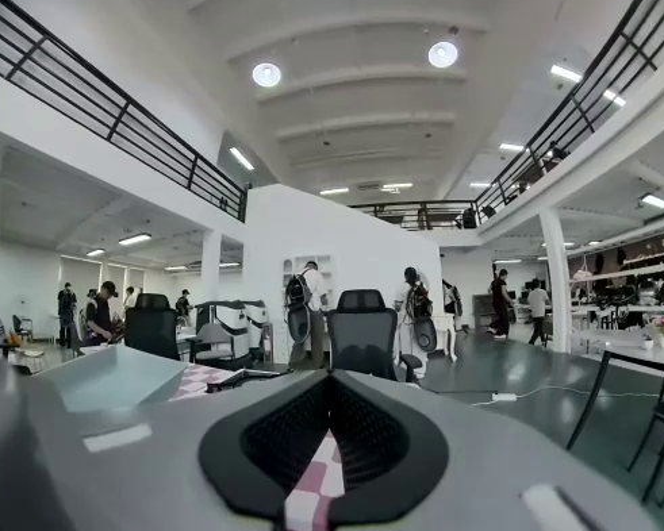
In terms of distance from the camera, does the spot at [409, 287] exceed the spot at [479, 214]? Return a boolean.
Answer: False
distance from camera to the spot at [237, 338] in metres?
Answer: 2.78
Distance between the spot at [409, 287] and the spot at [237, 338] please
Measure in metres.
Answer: 2.59
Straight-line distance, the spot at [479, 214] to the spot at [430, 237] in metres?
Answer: 1.85
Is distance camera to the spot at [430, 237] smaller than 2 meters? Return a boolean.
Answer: False
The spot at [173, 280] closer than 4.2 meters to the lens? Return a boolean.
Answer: False
